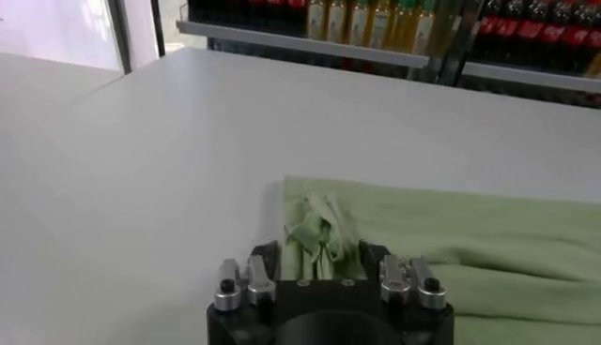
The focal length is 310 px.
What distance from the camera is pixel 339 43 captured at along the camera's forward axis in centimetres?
105.0

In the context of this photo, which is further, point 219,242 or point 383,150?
point 383,150

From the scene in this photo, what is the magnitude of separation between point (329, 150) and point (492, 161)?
8.30 inches

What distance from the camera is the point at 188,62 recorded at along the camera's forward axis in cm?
55.2

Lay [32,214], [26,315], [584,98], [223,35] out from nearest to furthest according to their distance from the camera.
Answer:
[26,315]
[32,214]
[223,35]
[584,98]

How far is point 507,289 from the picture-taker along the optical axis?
21.6 centimetres

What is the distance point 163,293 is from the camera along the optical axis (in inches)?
7.92

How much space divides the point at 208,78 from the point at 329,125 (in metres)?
0.23

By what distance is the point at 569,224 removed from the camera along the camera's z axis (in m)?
0.29

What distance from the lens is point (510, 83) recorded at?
1.22m

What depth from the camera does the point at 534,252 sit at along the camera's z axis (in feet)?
0.83

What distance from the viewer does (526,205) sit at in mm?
305

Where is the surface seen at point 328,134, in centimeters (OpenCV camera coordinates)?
(3.2, -5.3, 39.9)

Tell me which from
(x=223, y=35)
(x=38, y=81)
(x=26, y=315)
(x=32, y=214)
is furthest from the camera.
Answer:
(x=223, y=35)

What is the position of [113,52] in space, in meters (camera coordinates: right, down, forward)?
(-1.135, -0.730, 1.824)

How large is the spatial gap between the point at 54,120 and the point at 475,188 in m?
0.48

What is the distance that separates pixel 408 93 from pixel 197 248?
1.510 ft

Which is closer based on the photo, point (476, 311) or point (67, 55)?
point (476, 311)

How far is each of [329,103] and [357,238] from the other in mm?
272

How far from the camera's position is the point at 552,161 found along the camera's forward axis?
0.41 m

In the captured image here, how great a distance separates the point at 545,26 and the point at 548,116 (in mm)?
657

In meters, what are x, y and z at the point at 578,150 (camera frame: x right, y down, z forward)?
(0.397, -0.036, 0.440)

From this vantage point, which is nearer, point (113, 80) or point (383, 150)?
point (383, 150)
